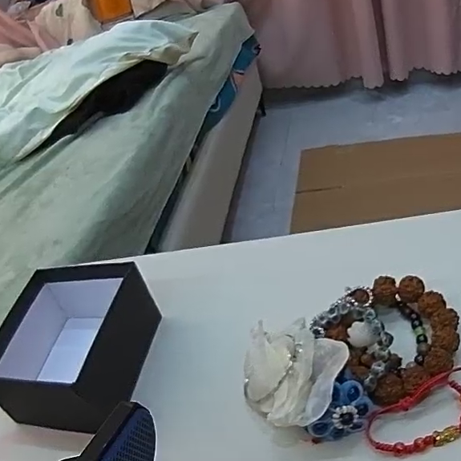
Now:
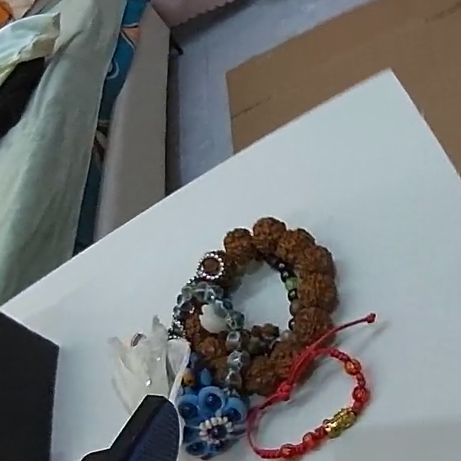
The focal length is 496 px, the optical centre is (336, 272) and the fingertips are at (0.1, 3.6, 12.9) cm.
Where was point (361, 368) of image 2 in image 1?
out of view
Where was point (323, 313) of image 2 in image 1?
[449, 356]
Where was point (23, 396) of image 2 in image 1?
[127, 345]
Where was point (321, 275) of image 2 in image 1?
[453, 329]
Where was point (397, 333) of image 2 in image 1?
out of view
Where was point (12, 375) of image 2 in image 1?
[124, 323]
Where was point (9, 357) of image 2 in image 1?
[127, 306]
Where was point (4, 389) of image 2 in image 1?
[115, 332]
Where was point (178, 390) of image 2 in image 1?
[328, 377]
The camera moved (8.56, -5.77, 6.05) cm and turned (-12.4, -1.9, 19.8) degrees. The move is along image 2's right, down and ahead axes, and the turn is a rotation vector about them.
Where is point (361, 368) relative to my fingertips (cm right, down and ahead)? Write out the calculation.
Match in image 1: out of view, so can't triangulate
Depth ≈ 21.0 cm
Right of the camera = (x - centre x) × depth / focal length = (361 - 336) × 21.0 / 496 = 1.1 cm
Down from the camera = (y - centre y) × depth / focal length = (368 - 272) × 21.0 / 496 = 4.1 cm
From the fingertips = (right, down, depth) - fingertips = (1.1, 4.1, 21.0) - (0.1, 3.6, 12.9) = (1.0, 0.5, 8.1) cm
Between the fingers? no
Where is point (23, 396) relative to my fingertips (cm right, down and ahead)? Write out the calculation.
Match in image 1: (127, 345)
Lens distortion: too large to triangulate
Depth ≈ 27.1 cm
Right of the camera ≈ -20.5 cm
Down from the camera ≈ 8.2 cm
From the fingertips = (right, down, depth) - fingertips = (-20.5, 8.2, 27.1) - (0.1, 3.6, 12.9) = (-20.6, 4.6, 14.2) cm
Between the fingers? no
